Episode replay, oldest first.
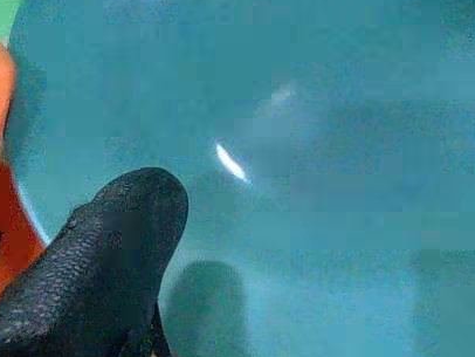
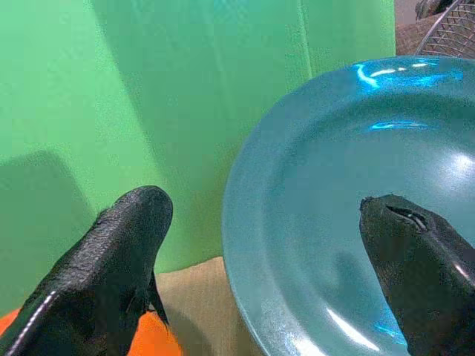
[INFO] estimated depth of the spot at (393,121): 19.5 centimeters
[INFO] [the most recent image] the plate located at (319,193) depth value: 18.0 centimeters
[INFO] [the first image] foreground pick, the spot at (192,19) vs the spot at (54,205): The spot at (54,205)
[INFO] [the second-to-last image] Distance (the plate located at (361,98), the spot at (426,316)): 7.0 centimeters
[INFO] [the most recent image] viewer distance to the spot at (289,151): 18.3 centimeters
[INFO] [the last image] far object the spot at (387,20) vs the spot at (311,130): The spot at (387,20)
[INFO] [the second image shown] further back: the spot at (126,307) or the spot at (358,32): The spot at (358,32)
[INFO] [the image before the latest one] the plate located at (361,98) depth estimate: 14.3 centimeters
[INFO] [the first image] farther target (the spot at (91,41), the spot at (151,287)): The spot at (91,41)
